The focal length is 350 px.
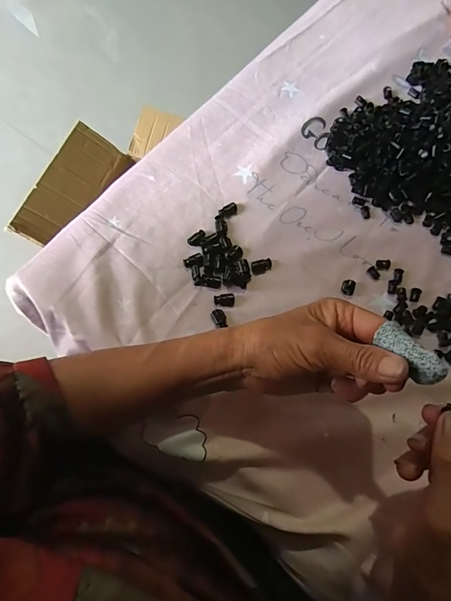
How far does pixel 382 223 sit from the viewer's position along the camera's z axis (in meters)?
0.405

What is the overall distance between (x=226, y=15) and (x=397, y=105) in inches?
82.12

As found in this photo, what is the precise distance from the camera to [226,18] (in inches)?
79.58

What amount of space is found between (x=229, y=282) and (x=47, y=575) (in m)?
0.264

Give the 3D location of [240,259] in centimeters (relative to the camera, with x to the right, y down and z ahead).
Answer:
(1.6, -4.4, 37.8)

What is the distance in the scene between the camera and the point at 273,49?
1.632ft

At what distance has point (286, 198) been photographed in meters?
0.411

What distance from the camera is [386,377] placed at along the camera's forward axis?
21.8 cm

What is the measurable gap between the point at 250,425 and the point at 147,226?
236 millimetres

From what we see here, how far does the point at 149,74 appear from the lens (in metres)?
1.204

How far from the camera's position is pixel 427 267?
0.387 metres

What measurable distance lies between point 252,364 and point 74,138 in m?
0.702

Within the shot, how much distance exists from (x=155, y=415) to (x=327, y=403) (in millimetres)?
158

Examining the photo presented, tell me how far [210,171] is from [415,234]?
24.8cm

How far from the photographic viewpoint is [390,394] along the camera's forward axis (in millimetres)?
342

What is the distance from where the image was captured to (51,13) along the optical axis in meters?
1.621

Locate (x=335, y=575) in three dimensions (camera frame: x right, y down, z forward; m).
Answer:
(0.092, 0.229, 0.293)

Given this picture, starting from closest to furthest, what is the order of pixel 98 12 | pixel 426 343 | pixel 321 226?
1. pixel 426 343
2. pixel 321 226
3. pixel 98 12

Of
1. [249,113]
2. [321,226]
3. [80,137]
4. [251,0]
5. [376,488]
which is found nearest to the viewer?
[376,488]

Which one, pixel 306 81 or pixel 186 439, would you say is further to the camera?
pixel 306 81

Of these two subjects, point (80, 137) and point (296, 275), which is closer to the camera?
point (296, 275)

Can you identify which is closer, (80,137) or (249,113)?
(249,113)

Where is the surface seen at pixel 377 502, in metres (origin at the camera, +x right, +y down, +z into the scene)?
(0.128, 0.170, 0.297)
